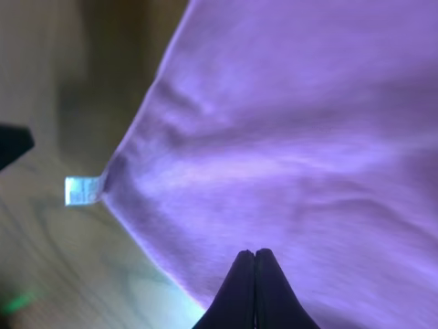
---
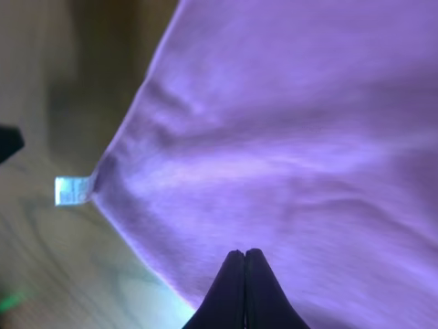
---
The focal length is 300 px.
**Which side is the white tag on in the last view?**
left

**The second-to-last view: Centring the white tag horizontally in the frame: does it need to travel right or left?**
right

